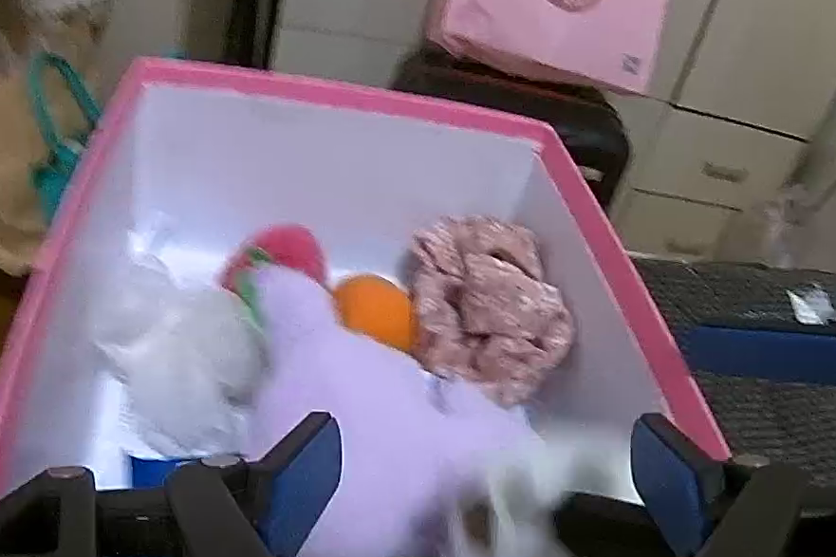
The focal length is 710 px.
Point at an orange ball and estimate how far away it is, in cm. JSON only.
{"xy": [372, 306], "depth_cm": 31.3}
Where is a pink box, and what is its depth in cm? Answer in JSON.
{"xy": [197, 157], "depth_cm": 32.1}
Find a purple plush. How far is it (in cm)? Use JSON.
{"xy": [419, 439], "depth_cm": 21.1}
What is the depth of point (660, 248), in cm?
143.9
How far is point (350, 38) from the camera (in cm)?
106.1
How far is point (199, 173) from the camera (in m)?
0.326
